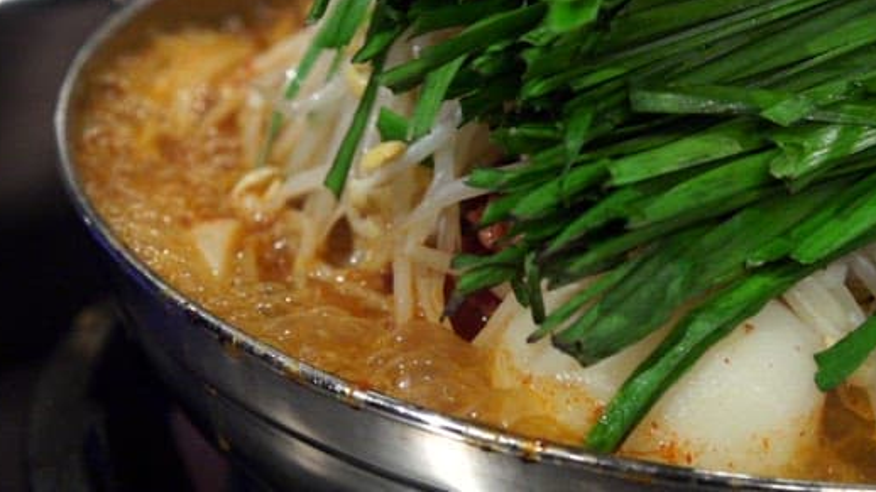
Query: distance camera the white vegetable piece at x=699, y=410
Measure in mm. A rough figure will do. Leave out the unit.
Result: 509
